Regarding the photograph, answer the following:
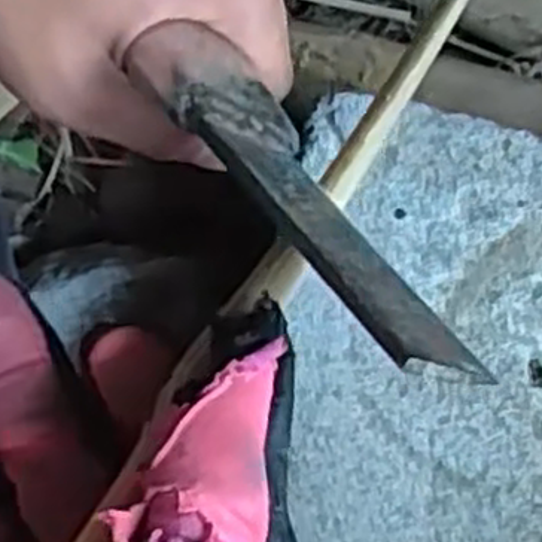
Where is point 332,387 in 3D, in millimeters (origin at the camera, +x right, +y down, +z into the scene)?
(23, 43, 400)

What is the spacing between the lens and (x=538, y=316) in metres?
0.402

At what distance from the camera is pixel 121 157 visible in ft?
1.675

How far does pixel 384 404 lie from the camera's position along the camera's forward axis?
400mm

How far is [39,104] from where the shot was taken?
296 millimetres

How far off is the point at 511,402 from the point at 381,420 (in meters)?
0.049

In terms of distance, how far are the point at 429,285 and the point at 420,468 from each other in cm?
6.8

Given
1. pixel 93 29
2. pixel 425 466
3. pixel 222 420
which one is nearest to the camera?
pixel 222 420

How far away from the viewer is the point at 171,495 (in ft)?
0.717

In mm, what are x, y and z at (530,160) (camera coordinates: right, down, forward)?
(100, -43, 407)

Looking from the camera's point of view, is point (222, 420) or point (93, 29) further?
point (93, 29)

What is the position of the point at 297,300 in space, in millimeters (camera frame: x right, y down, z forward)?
(10, 11, 400)

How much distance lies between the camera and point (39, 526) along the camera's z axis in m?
0.254

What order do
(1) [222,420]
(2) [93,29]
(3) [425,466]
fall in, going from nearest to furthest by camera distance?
(1) [222,420], (2) [93,29], (3) [425,466]

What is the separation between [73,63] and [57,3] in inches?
0.61

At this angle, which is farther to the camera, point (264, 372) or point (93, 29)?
point (93, 29)

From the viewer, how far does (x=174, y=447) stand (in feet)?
0.739

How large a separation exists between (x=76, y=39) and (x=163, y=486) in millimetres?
123

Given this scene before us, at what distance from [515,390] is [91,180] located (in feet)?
0.749

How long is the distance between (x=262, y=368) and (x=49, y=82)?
0.107 meters

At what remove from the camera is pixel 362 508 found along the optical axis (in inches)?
15.59

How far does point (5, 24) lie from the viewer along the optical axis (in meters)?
0.286
